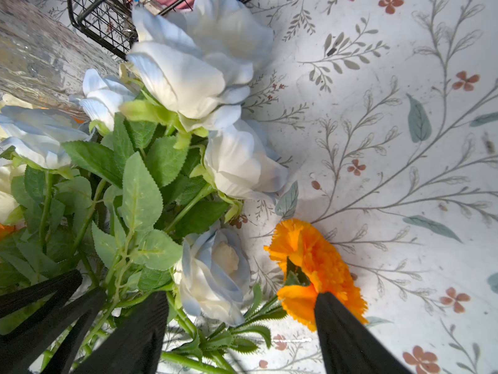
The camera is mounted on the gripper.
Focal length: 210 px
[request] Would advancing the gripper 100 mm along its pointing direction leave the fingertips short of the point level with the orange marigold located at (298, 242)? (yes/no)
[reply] No
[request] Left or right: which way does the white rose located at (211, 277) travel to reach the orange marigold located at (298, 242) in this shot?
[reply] right
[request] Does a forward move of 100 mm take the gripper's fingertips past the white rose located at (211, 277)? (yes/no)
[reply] Yes
